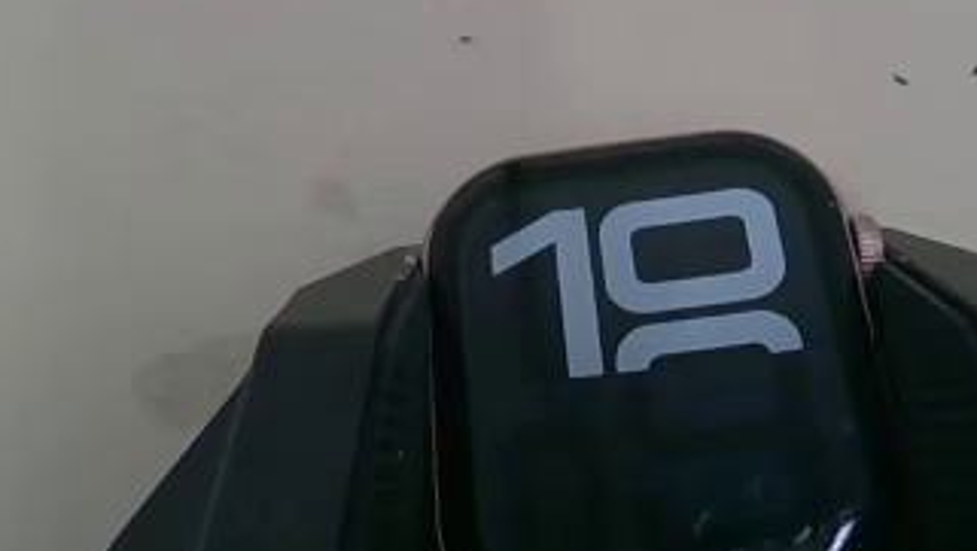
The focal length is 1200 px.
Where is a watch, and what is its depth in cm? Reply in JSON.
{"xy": [658, 385], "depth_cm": 8.7}
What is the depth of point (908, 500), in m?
0.084
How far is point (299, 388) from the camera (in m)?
0.074
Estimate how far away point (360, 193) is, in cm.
11.4
